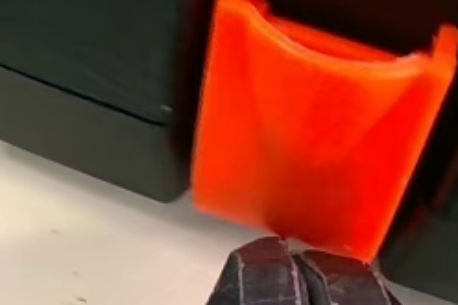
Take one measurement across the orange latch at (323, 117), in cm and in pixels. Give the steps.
Actual size ≈ 2.7 cm
Edge pixels: (202, 80), (424, 149)
Size in the image = √((424 - 202)² + (149 - 80)²) = 232 px
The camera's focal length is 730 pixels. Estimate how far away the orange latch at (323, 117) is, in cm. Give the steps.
Distance = focal length × actual size / size in the image = 730 × 2.7 / 232 = 8.5 cm
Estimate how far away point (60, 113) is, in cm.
10.5
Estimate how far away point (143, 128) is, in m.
0.10
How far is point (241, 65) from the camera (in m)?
0.08
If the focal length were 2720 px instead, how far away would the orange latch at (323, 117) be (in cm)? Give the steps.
Distance = focal length × actual size / size in the image = 2720 × 2.7 / 232 = 31.7 cm
